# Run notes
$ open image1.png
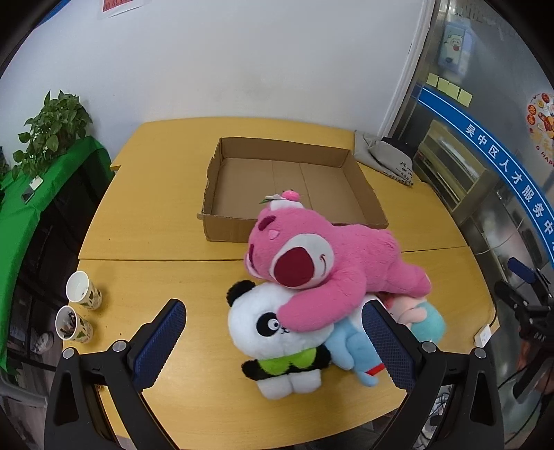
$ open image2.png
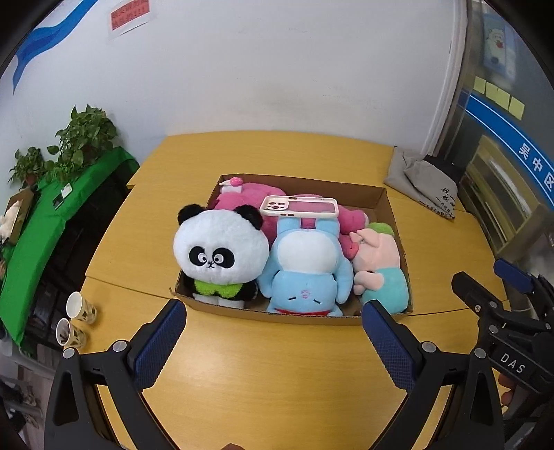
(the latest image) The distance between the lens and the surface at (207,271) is 33 centimetres.
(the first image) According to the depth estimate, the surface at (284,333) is 27 centimetres from the camera.
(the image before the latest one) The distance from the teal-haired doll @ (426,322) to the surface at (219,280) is 44 centimetres.
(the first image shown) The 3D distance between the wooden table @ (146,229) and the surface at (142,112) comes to 75 centimetres.
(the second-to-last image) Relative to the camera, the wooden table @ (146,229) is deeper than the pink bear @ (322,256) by 19 centimetres.
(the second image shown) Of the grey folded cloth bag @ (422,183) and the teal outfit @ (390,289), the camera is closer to the teal outfit.
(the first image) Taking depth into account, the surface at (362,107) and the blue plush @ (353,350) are 115 centimetres apart.
